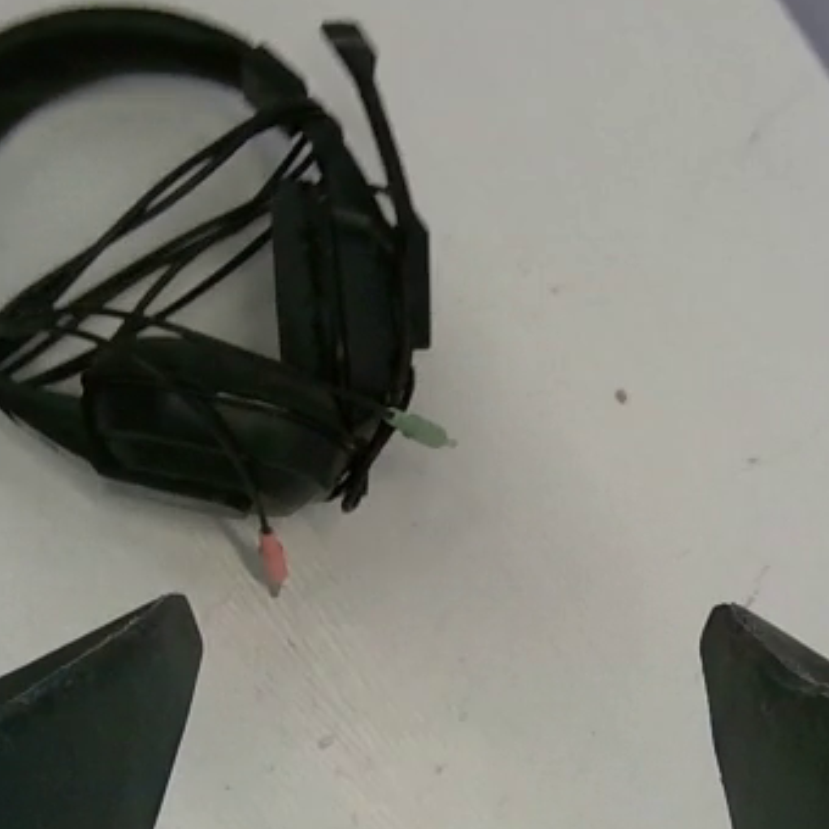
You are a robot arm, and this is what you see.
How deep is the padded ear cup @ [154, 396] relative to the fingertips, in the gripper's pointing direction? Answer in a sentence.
The forward offset of the padded ear cup @ [154, 396] from the gripper's fingertips along the approach axis is 5.4 in.

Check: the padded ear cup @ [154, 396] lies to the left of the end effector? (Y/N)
Y

